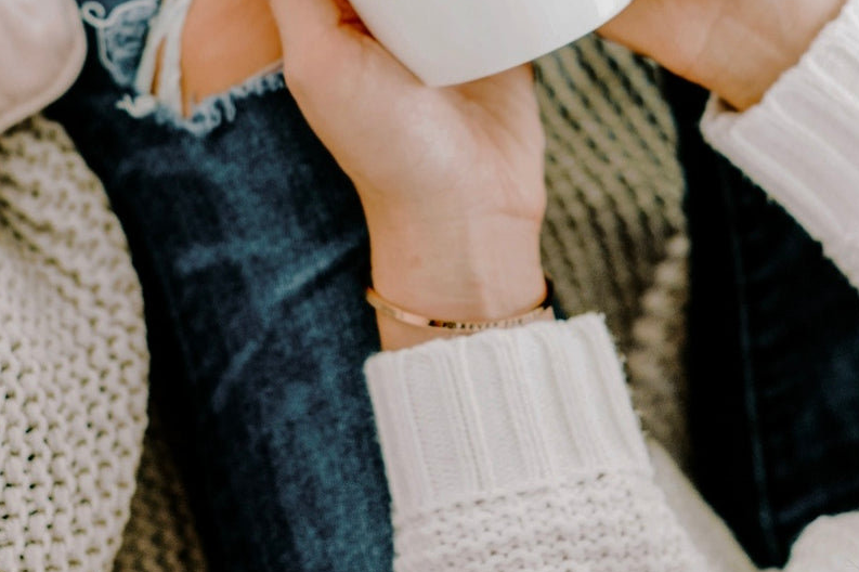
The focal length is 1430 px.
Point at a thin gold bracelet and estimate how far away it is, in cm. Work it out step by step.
Position in the image: (464, 324)
Endpoints: (368, 303), (556, 315)
Span in pixels = √((556 - 368)² + (315 - 303)²) = 188 px
Physical span ≈ 5.5 cm
Depth = focal length × physical span / span in pixels = 1430 × 5.5 / 188 = 41.8 cm
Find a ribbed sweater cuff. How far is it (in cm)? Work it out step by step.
Position in the image: (503, 413)
Endpoints: (380, 431), (627, 393)
Span in pixels = √((627 - 380)² + (431 - 393)²) = 250 px
Physical span ≈ 6.9 cm
Depth = focal length × physical span / span in pixels = 1430 × 6.9 / 250 = 39.5 cm
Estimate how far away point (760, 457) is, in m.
0.467
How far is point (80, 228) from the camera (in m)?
0.433
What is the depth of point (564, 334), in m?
0.404
